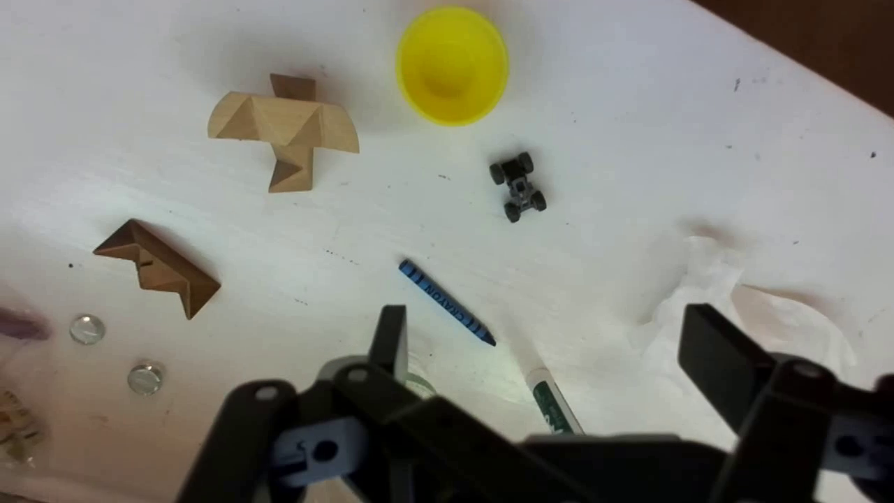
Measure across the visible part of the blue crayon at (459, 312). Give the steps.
Real span ≈ 8.4 cm
Edges: (401, 262), (496, 343)
Span in the image = √((496 − 401)² + (343 − 262)²) = 125 px
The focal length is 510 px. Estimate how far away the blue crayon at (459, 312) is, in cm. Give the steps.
Depth = focal length × real span / span in the image = 510 × 8.4 / 125 = 34.3 cm
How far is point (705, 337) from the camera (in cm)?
14.6
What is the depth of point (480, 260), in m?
0.330
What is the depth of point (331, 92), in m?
0.293
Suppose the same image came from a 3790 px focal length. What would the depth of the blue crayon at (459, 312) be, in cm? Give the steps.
Depth = focal length × real span / span in the image = 3790 × 8.4 / 125 = 254.7 cm
